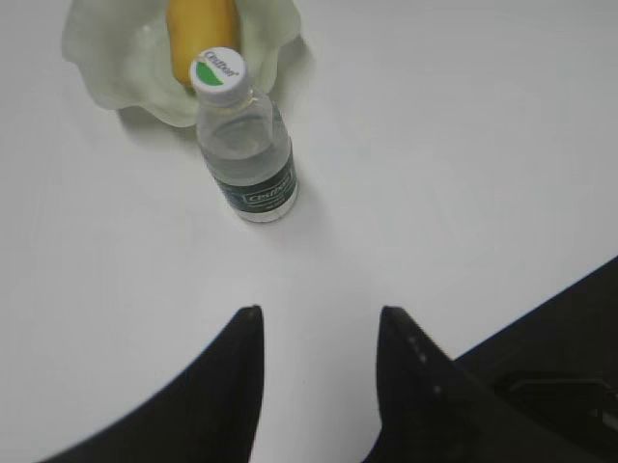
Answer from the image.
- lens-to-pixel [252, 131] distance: 294 millimetres
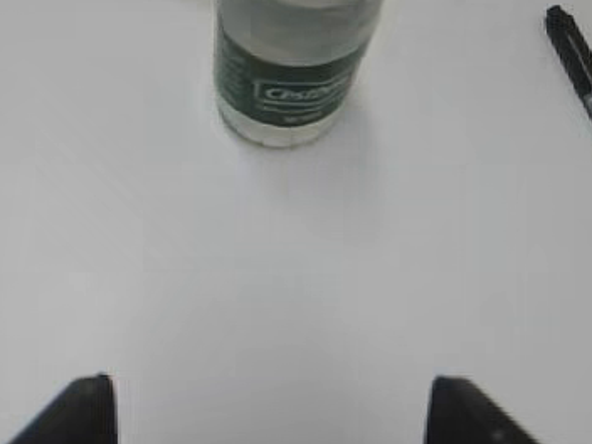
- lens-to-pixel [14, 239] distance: 350 millimetres
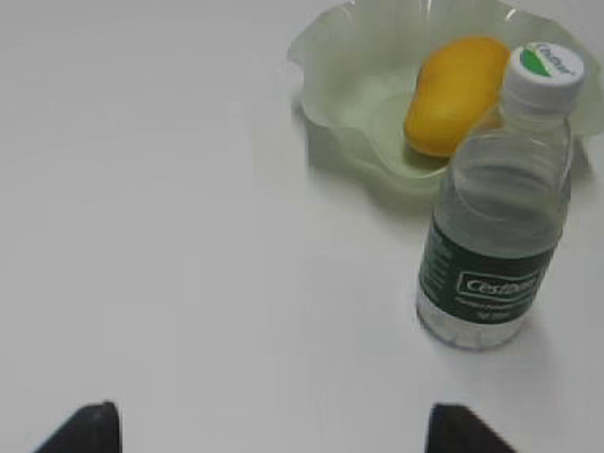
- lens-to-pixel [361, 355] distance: 431 millimetres
